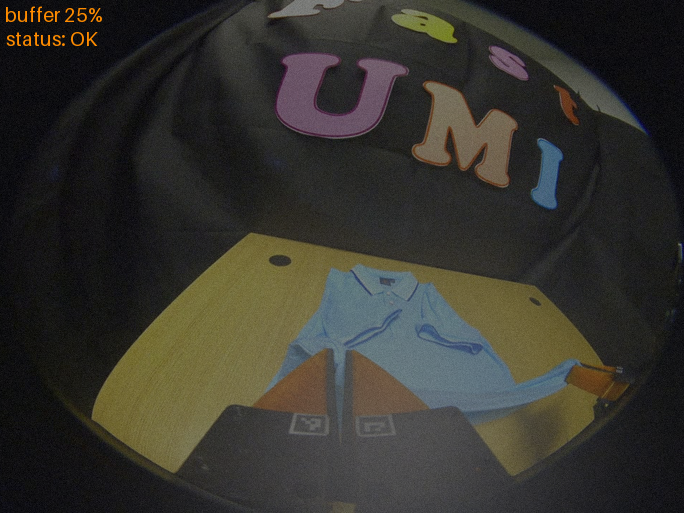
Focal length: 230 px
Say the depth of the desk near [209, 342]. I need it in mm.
260 millimetres
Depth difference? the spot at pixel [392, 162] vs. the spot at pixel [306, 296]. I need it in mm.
97 millimetres
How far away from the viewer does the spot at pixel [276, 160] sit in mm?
514 millimetres
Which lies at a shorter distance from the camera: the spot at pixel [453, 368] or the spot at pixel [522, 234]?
the spot at pixel [453, 368]
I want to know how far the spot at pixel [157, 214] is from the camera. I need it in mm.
501 millimetres
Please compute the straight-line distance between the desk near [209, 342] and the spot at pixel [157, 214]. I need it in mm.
516 millimetres
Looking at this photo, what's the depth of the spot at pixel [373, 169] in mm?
522 millimetres
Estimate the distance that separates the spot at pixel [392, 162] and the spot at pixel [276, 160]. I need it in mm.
288 millimetres
